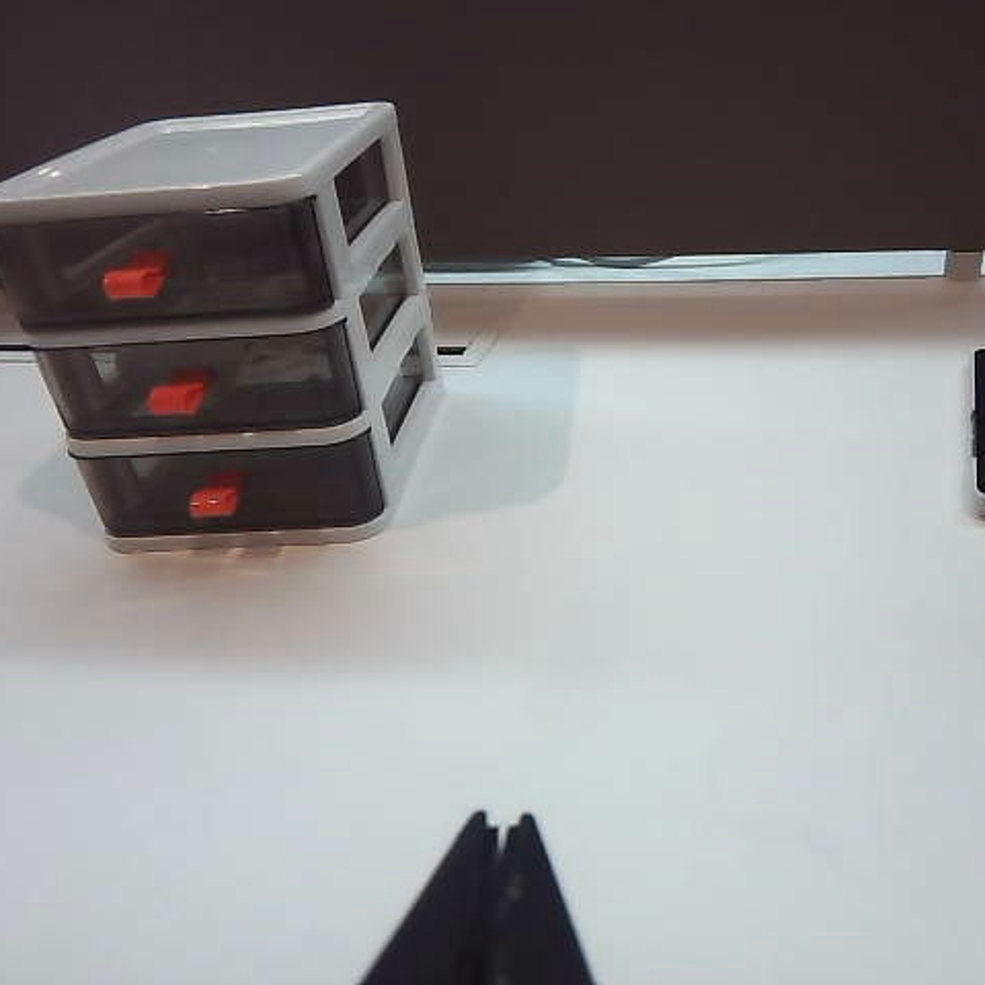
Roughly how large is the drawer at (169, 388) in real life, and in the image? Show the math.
Real size ≈ 12.5 cm
Edges: (53, 399), (354, 372)
Apparent size = √((354 − 53)² + (399 − 372)²) = 302 px
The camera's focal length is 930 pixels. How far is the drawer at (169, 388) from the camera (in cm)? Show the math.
Depth = focal length × real size / apparent size = 930 × 12.5 / 302 = 38.5 cm
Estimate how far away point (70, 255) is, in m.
0.353
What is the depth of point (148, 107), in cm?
68.1
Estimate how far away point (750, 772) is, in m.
0.285
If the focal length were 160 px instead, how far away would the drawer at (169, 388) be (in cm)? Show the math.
Depth = focal length × real size / apparent size = 160 × 12.5 / 302 = 6.6 cm
